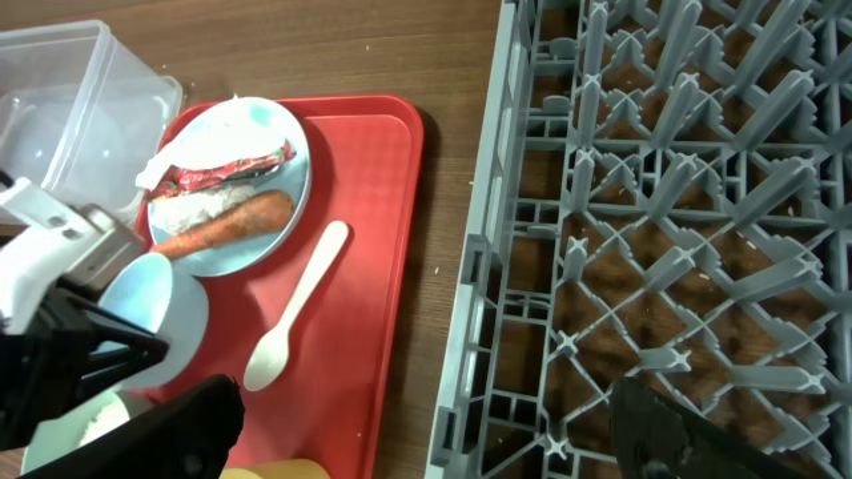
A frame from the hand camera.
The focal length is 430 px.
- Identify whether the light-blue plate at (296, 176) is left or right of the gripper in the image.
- Left.
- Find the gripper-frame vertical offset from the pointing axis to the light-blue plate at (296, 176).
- Down by 4.2 cm.
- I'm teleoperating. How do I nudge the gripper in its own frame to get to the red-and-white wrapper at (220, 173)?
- Left by 18.7 cm; down by 3.9 cm; forward by 31.1 cm.
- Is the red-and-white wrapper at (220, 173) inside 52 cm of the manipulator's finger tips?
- Yes.
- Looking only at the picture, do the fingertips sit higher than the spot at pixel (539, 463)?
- Yes.
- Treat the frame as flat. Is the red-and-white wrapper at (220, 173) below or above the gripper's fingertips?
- Above.
